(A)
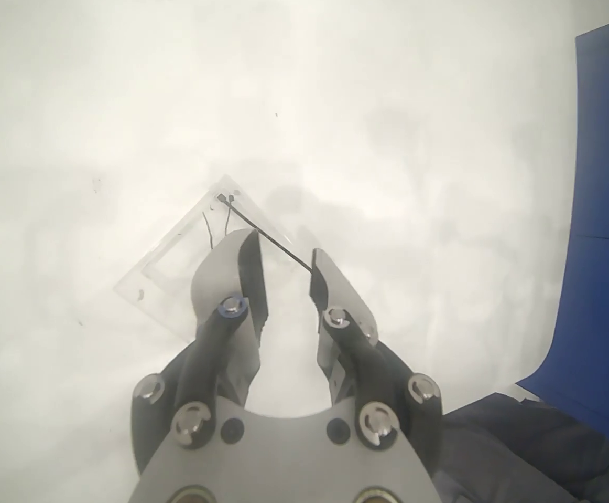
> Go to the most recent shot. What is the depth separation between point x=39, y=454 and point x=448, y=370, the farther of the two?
134 mm.
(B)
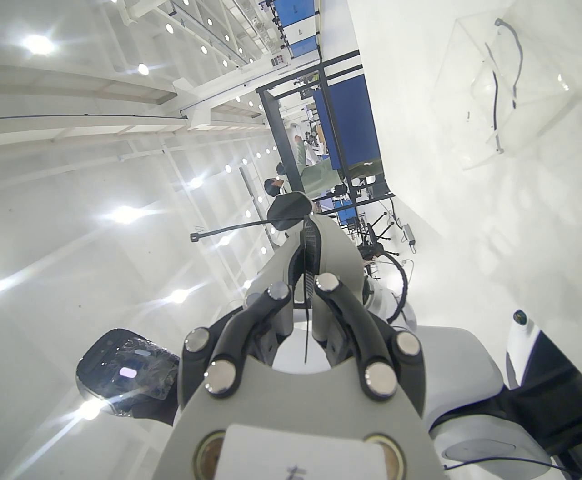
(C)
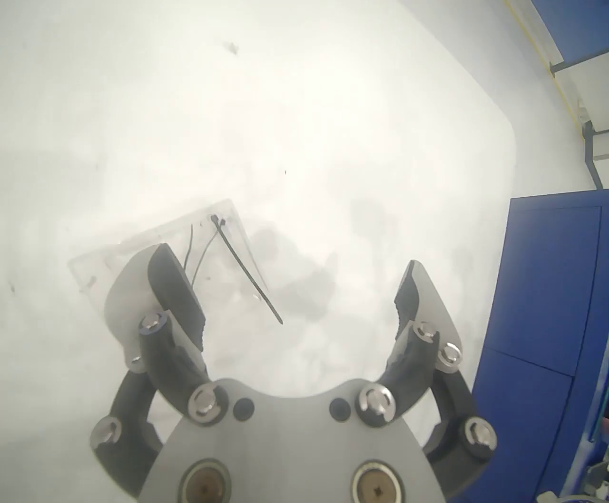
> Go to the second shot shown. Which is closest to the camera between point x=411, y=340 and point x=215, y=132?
Point x=411, y=340.
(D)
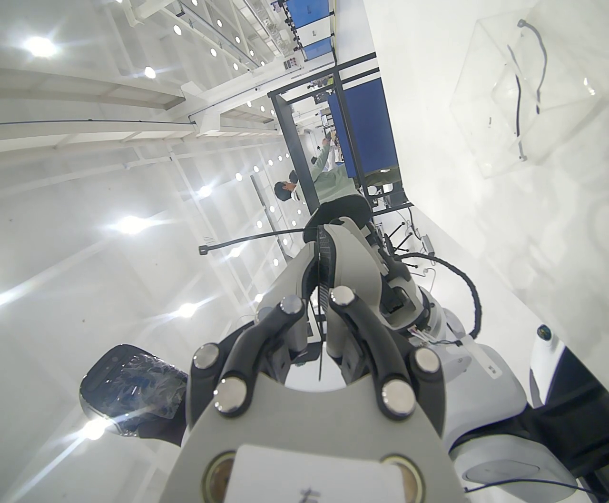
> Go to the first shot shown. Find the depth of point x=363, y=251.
233 mm.
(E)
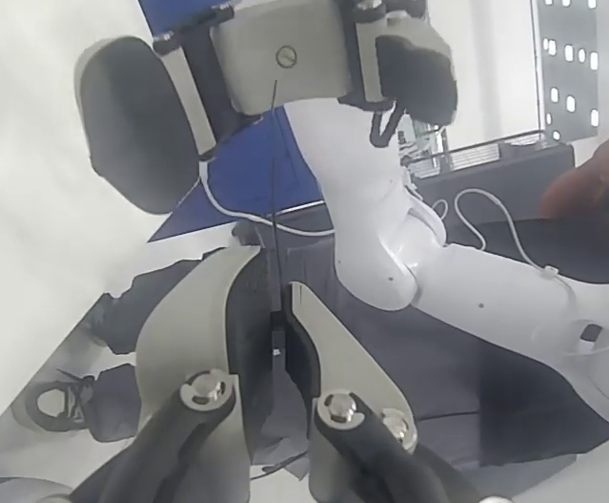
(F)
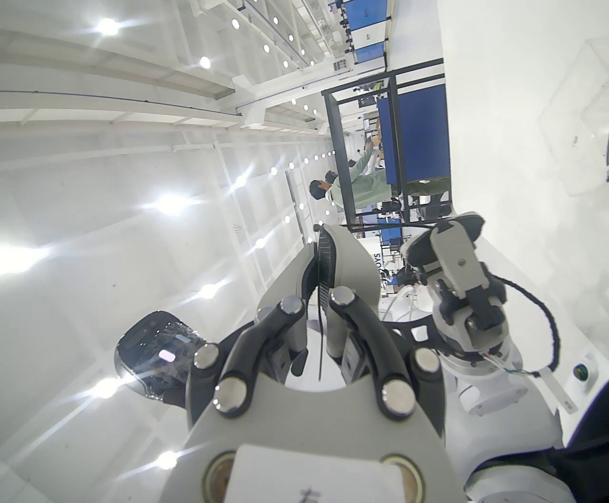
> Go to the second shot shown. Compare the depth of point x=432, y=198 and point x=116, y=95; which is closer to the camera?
Point x=432, y=198.
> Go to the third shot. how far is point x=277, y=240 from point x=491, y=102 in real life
429 mm.
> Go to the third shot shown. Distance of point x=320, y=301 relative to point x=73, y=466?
231 mm.
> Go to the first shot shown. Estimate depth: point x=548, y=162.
305 mm.
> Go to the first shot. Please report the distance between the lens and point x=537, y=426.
575 mm.
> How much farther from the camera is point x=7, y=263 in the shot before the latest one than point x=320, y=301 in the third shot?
90 mm.
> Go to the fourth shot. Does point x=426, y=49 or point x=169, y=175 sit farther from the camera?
Point x=169, y=175.
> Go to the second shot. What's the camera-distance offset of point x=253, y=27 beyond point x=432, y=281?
3005 mm.
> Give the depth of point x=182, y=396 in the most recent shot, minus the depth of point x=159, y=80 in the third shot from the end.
-3137 mm.
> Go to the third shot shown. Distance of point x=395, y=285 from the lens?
268 mm.
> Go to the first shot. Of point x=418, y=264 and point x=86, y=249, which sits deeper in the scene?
Point x=418, y=264.
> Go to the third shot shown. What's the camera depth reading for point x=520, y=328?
375 mm.
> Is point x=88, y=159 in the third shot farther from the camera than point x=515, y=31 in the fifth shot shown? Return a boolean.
False
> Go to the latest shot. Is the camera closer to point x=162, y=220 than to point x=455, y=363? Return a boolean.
False
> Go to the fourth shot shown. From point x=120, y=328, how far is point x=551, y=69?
4063 mm.
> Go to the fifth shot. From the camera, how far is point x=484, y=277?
500 mm.
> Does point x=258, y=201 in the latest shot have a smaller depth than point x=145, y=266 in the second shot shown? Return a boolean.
False
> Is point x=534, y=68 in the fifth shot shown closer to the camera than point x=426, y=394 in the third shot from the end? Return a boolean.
False
